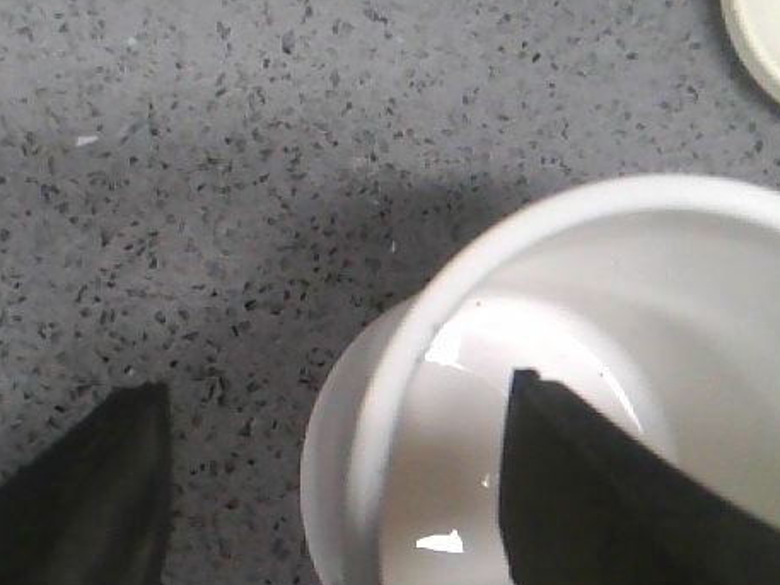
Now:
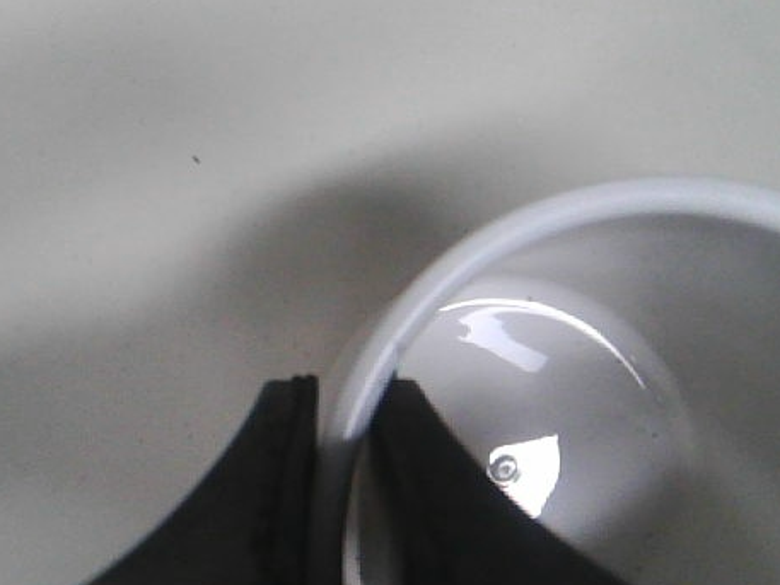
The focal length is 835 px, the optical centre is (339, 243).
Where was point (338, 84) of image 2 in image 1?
out of view
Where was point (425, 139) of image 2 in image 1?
out of view
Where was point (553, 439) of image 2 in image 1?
out of view
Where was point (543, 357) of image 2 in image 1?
out of view
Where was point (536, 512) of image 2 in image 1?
out of view
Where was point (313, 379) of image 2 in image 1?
on the gripper
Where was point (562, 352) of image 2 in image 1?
out of view
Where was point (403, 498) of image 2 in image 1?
on the gripper
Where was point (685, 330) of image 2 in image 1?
out of view
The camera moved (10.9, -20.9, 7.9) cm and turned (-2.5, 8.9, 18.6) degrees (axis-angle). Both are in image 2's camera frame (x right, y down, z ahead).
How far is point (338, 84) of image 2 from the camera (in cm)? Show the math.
Same point in image 1: out of view, so can't triangulate
Estimated depth ~ 19.8 cm
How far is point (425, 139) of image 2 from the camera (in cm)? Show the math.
Same point in image 1: out of view, so can't triangulate
Estimated depth ~ 20.0 cm
